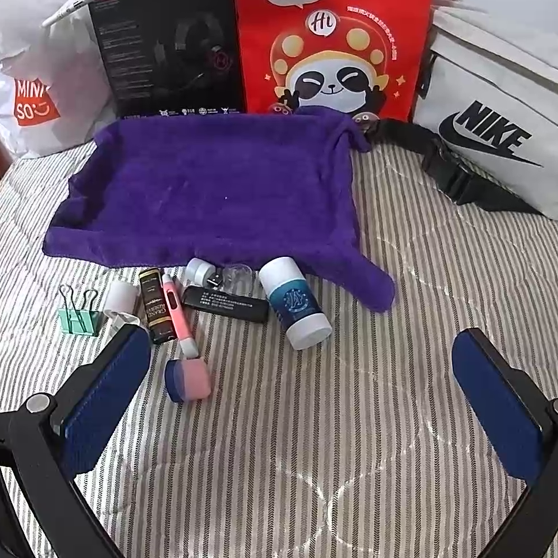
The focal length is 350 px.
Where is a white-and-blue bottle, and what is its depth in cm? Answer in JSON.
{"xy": [298, 302], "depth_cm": 27.7}
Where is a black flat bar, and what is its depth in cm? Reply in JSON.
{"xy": [232, 302], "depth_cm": 30.4}
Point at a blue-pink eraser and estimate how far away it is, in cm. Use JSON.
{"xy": [186, 379], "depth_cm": 25.1}
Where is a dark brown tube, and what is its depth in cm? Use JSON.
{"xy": [155, 304], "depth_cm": 30.2}
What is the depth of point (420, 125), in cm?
44.6
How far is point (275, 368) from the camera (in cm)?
27.6
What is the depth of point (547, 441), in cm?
5.2
